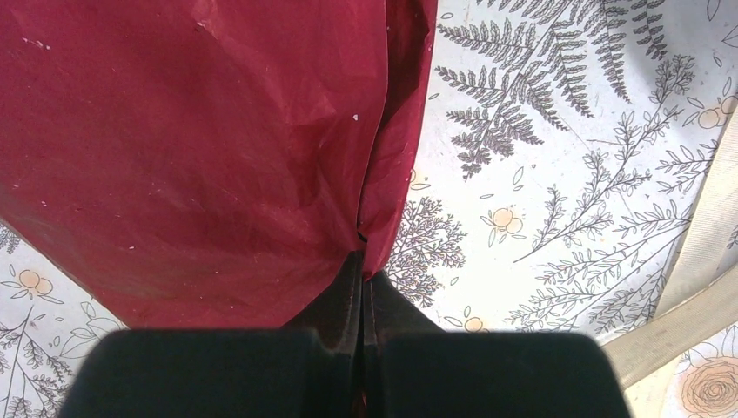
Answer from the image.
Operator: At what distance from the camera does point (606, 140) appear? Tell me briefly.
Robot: Its depth is about 178 millimetres.
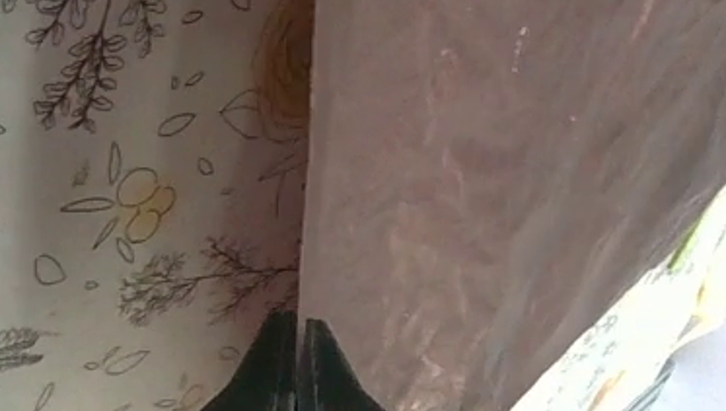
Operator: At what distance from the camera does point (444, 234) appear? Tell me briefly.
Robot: Its depth is about 215 millimetres.
